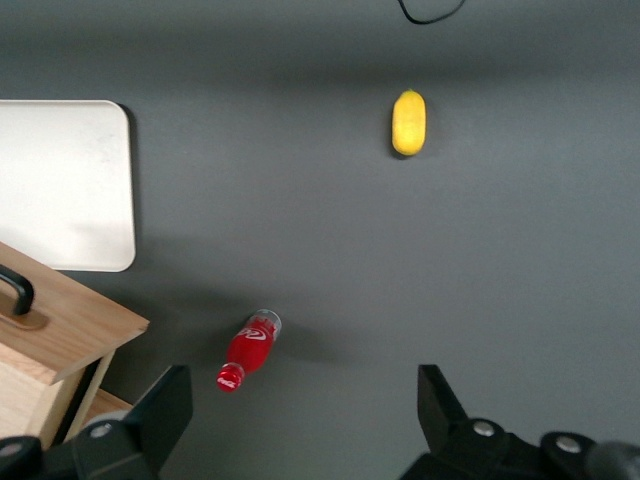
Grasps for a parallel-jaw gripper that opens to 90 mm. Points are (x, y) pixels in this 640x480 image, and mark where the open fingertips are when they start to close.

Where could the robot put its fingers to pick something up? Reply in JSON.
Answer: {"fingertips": [[217, 359], [252, 380]]}

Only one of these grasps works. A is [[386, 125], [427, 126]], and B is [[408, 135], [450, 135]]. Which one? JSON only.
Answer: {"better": "A", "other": "finger_hits_object"}

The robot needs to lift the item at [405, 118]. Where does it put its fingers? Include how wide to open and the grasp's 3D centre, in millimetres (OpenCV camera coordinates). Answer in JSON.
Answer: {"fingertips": [[384, 124], [429, 123]], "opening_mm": 65, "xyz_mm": [119, -168, 555]}

